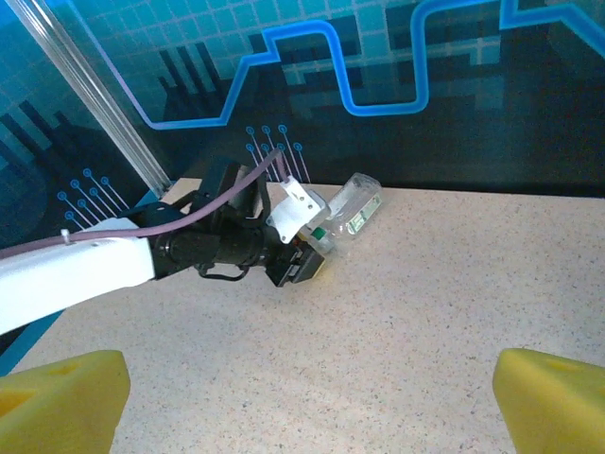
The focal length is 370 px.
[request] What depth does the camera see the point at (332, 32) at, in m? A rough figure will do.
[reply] About 0.52 m
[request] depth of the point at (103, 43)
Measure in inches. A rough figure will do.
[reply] About 27 in
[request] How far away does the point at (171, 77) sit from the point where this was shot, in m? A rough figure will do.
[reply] About 0.69 m
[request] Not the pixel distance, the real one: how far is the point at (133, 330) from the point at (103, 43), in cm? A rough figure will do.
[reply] About 54 cm
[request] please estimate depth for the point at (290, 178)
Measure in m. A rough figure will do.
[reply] About 0.51 m
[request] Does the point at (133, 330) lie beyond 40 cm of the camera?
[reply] Yes
